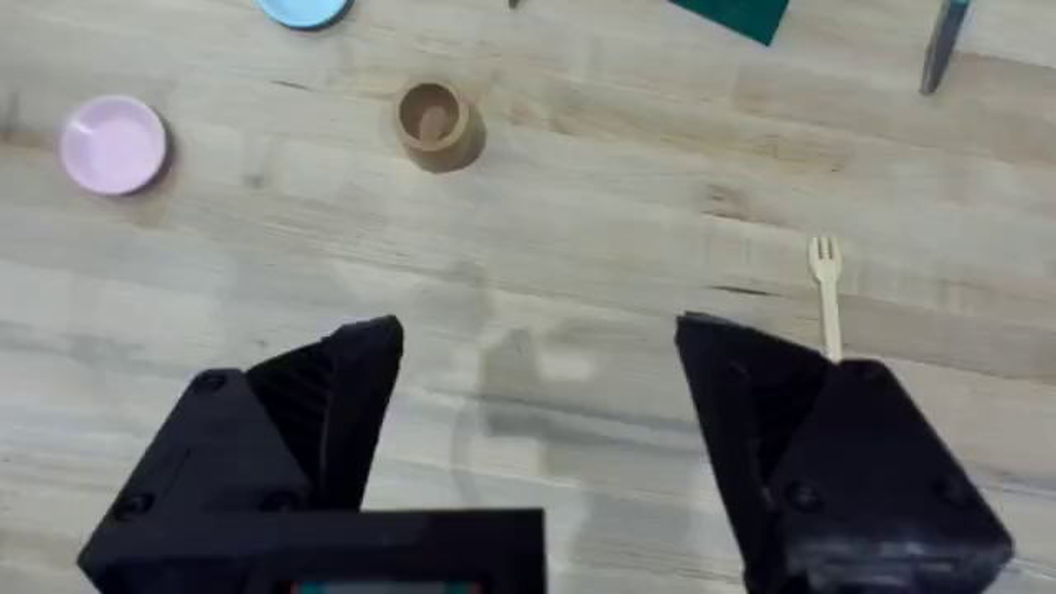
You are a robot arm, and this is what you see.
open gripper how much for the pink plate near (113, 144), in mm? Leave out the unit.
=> 85
